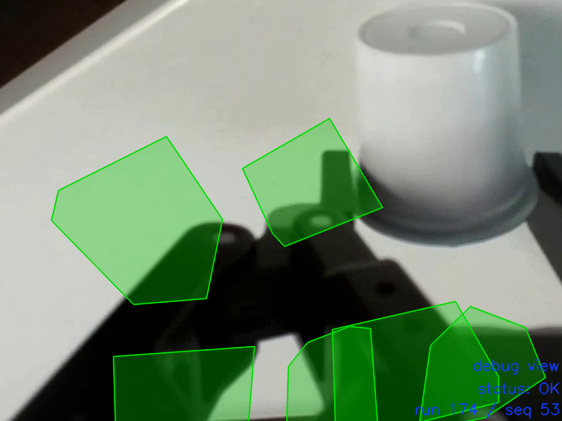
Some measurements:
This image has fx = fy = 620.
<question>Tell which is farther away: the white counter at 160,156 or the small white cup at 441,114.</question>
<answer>white counter</answer>
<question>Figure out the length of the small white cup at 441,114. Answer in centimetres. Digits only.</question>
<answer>6.1</answer>
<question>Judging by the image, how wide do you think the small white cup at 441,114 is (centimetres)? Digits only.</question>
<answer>3.9</answer>
